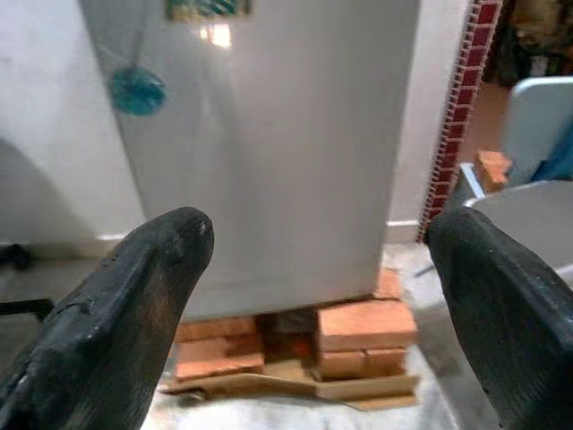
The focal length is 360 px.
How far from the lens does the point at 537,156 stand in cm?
84.0

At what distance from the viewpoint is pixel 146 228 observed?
0.262 ft

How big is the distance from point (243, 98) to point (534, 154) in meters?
0.723

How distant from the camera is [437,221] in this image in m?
0.099

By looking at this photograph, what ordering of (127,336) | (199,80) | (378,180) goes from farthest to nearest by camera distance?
(378,180) > (199,80) > (127,336)

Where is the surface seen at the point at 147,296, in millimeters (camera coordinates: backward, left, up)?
(-67, 26, -16)

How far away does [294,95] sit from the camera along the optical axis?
1.739 ft

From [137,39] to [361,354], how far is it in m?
0.742

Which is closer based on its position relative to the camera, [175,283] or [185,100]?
[175,283]

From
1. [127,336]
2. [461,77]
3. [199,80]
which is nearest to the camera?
[127,336]

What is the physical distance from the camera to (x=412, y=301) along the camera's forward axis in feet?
3.472

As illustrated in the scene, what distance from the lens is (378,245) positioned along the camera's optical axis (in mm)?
764

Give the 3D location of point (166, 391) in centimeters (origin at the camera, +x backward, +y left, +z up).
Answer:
(-85.6, 28.4, -43.2)

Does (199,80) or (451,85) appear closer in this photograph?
(199,80)

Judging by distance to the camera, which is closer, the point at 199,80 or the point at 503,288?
the point at 503,288

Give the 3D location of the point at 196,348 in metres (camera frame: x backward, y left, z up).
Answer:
(-0.891, 0.219, -0.339)

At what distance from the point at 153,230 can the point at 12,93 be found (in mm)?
1160

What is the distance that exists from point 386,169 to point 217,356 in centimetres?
59.4

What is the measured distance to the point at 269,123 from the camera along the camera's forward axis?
1.801 ft

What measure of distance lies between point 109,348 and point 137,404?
17 mm

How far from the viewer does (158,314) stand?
7.2cm

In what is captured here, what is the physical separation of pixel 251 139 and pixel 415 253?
0.859 meters

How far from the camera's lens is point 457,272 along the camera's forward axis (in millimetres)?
87
